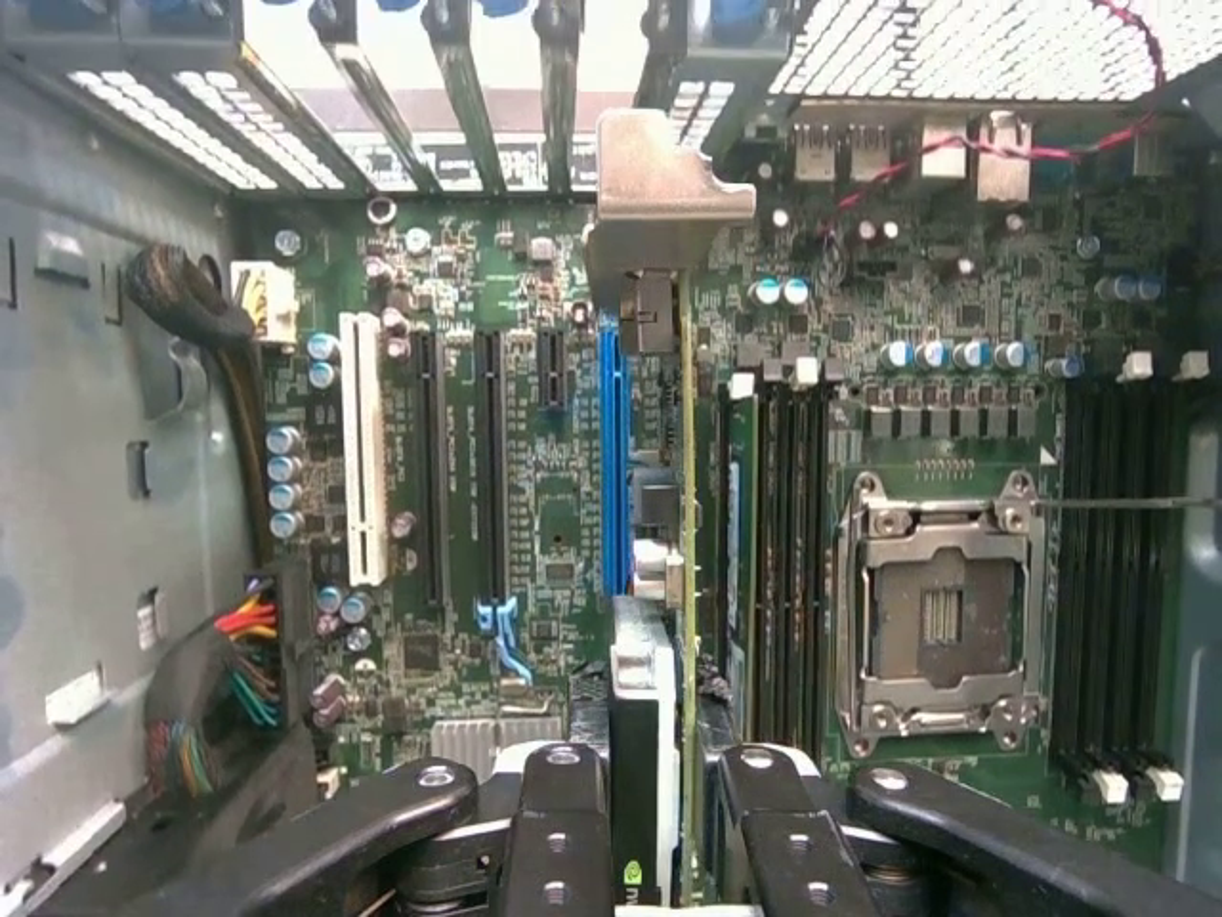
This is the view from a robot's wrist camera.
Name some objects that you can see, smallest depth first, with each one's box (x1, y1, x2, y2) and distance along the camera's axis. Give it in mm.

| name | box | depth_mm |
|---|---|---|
| black cable | [126, 245, 273, 565] | 181 |
| multicolored wire bundle | [147, 720, 218, 797] | 184 |
| multicolored wire bundle | [214, 583, 281, 728] | 218 |
| green motherboard | [244, 178, 1195, 864] | 249 |

